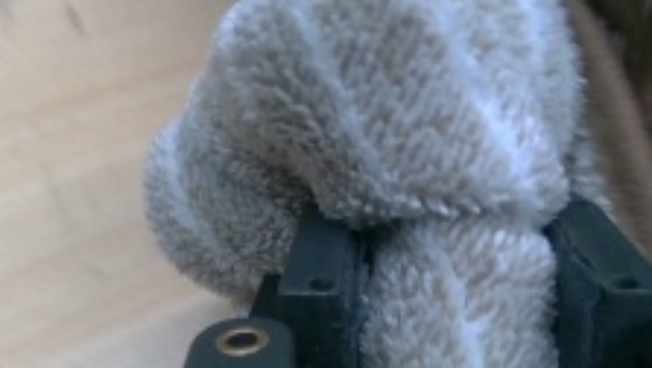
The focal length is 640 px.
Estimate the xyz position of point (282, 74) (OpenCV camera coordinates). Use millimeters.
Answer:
(-6, -16, 92)

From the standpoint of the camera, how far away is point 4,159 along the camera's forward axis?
0.19 m

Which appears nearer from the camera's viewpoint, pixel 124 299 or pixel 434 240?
pixel 434 240

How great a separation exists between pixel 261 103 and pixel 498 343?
0.05 m

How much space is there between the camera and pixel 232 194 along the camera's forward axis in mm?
111

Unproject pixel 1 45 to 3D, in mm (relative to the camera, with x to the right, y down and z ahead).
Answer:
(-106, -45, 217)

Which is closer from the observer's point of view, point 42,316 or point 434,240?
point 434,240

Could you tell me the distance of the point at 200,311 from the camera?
164mm

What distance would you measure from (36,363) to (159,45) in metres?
0.11

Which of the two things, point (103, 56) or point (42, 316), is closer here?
point (42, 316)

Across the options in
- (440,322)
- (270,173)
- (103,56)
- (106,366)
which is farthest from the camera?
(103,56)

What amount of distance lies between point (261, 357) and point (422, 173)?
3.3 cm

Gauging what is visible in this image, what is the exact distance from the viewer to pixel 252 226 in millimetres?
111

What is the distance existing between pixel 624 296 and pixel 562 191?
0.068 feet

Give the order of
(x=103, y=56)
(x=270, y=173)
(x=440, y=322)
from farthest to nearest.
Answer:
(x=103, y=56)
(x=270, y=173)
(x=440, y=322)

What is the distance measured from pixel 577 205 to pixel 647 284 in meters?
0.02

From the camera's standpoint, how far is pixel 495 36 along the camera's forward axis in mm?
85

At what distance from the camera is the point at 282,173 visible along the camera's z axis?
101mm

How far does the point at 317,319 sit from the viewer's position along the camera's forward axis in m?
0.07

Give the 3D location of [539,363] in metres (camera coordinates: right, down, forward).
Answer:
(0.028, 0.023, 0.079)

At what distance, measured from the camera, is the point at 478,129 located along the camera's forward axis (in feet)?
0.27

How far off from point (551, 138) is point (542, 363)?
0.03 meters

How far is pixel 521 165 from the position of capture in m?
0.08
